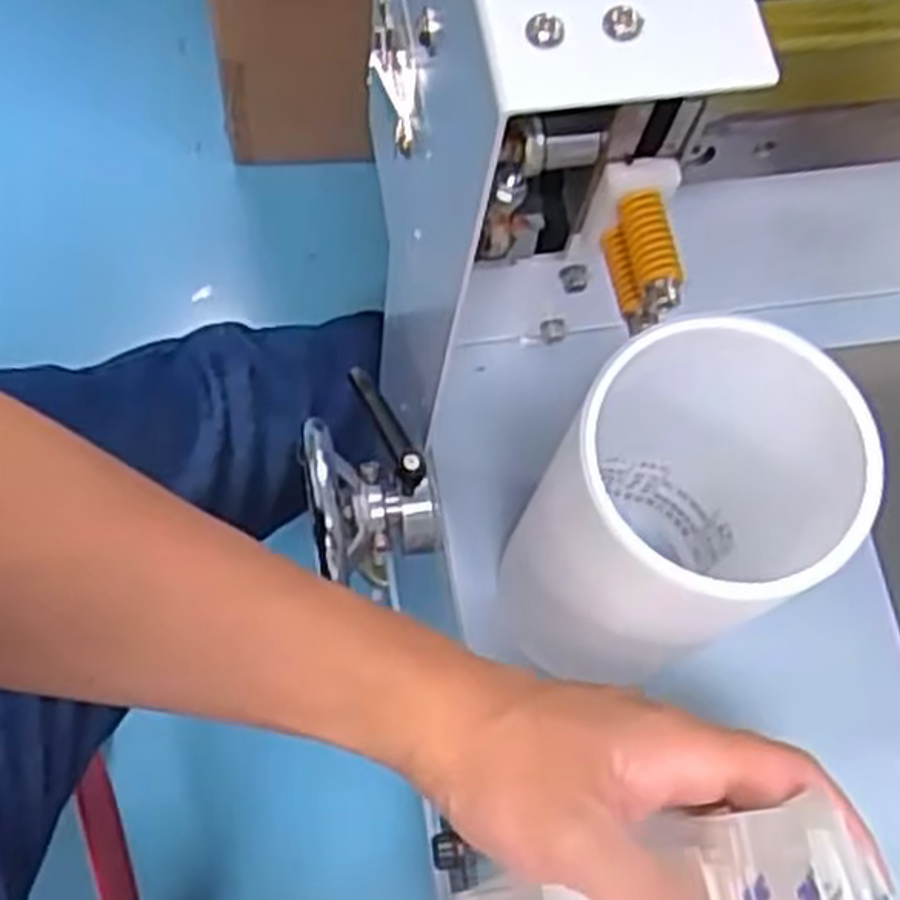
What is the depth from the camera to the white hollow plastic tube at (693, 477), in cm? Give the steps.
Opposite edges: (525, 506), (880, 506)
Real size across the view ≈ 12.1 cm
Size in the image = 880 - 525 = 355 px
Focal length ≈ 1120 px
Depth = focal length · real size / size in the image = 1120 · 12.1 / 355 = 38.2 cm
